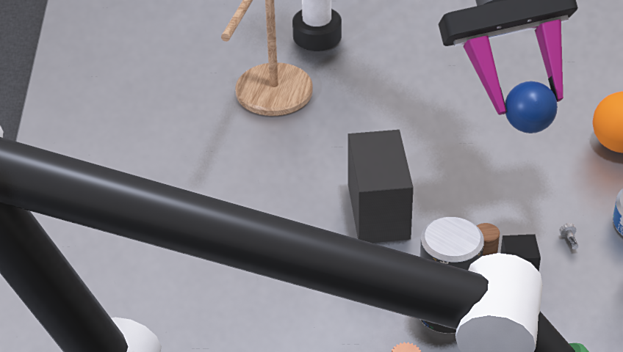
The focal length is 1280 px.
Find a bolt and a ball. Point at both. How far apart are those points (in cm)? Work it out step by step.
Bolt: at (569, 234), depth ≈ 148.9 cm
Ball: at (530, 107), depth ≈ 135.6 cm
Offset across the image ≈ 15.7 cm
Depth offset = 148.9 - 135.6 = 13.3 cm
Straight-line distance = sqrt(offset across the image^2 + depth offset^2) = sqrt(15.7^2 + 13.3^2) = 20.6 cm
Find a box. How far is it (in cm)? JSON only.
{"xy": [380, 186], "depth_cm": 145.1}
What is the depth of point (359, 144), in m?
1.505
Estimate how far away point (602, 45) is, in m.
1.779
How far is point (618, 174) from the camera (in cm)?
158.3
